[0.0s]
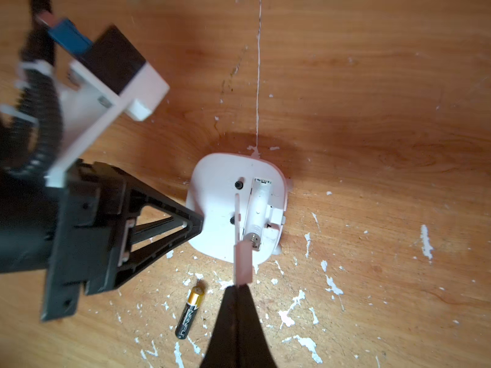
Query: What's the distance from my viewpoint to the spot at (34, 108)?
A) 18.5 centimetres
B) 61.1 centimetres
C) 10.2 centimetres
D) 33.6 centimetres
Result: C) 10.2 centimetres
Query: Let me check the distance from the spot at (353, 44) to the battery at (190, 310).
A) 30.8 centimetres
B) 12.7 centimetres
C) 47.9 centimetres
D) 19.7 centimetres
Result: A) 30.8 centimetres
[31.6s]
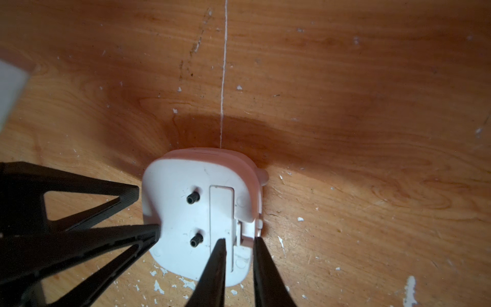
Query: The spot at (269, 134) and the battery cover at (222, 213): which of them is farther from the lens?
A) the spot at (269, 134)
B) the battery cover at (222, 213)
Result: A) the spot at (269, 134)
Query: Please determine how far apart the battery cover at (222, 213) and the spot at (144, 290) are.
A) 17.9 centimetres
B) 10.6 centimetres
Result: A) 17.9 centimetres
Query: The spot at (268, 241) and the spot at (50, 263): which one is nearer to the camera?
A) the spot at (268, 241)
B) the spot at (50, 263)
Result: B) the spot at (50, 263)
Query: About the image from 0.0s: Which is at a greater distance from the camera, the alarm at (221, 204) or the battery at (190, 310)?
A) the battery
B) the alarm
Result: A) the battery
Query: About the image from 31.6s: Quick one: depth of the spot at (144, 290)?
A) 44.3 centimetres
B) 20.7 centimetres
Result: B) 20.7 centimetres
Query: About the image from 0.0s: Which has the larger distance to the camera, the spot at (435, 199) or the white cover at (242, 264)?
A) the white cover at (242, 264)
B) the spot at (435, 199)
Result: B) the spot at (435, 199)
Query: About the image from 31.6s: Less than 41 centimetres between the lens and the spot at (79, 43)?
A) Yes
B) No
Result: A) Yes
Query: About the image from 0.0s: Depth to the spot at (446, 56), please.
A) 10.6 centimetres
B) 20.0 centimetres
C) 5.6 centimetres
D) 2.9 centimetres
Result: B) 20.0 centimetres
